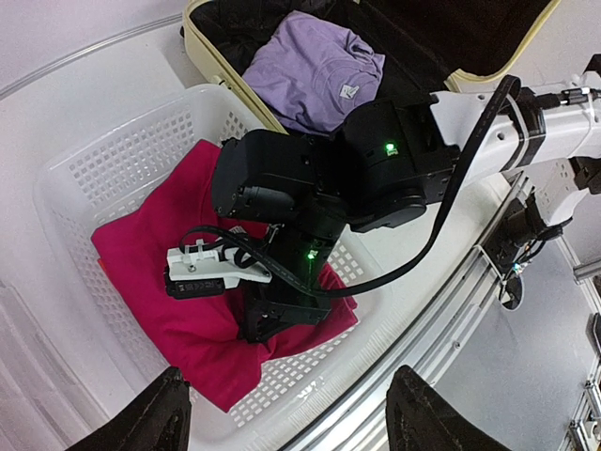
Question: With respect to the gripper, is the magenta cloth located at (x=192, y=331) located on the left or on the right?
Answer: left

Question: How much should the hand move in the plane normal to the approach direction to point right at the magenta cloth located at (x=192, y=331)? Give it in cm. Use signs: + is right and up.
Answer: (-10.0, -14.2)

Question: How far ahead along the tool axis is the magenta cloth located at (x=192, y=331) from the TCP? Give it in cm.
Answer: 16.3

